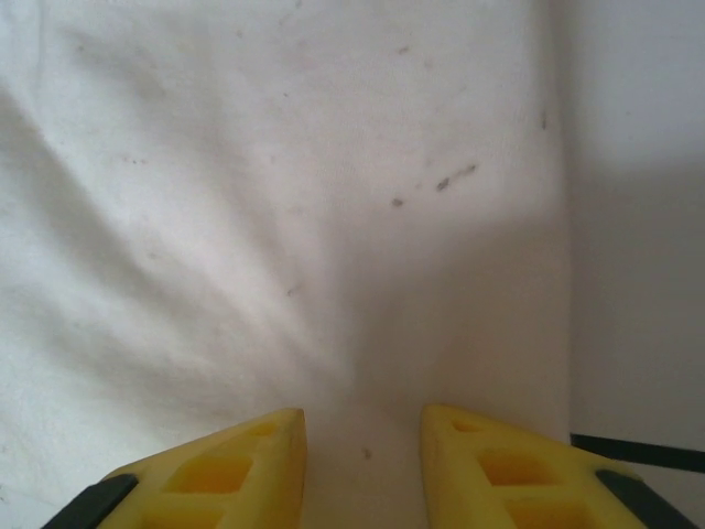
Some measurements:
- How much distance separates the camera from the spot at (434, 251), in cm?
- 9.5cm
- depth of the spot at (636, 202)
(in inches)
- 3.5in
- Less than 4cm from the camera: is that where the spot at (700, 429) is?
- no
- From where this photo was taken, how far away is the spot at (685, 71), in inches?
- 3.4in
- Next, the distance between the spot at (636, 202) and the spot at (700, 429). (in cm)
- 4.5cm
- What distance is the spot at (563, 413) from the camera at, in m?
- 0.087m
